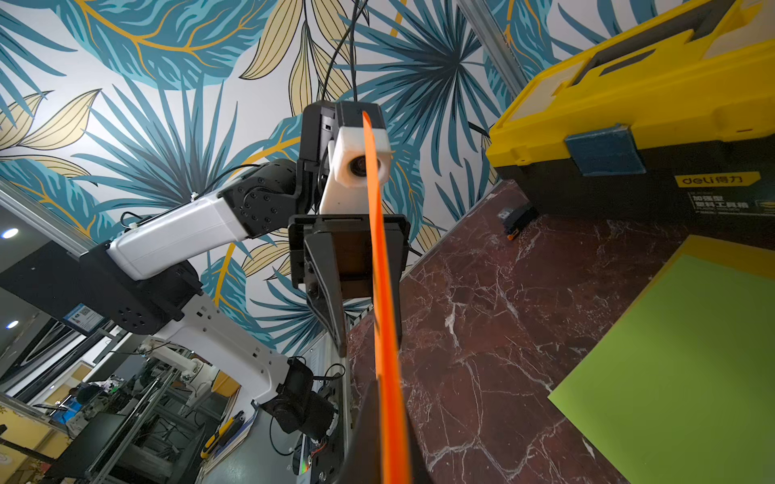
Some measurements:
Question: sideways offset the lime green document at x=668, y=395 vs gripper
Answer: Right: 255 millimeters

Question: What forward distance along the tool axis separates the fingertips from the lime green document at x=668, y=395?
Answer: 98 millimeters

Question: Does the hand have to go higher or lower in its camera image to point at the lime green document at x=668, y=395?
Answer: Down

